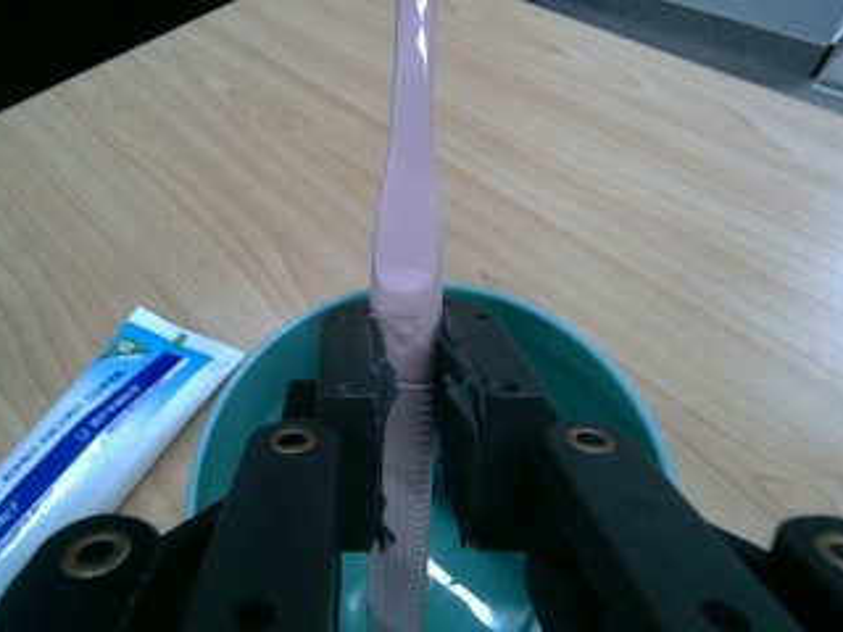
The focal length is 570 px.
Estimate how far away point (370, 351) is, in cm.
8.5
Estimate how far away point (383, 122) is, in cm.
32.9
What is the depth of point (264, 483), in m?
0.06
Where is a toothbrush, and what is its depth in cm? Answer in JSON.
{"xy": [407, 264], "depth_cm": 9.0}
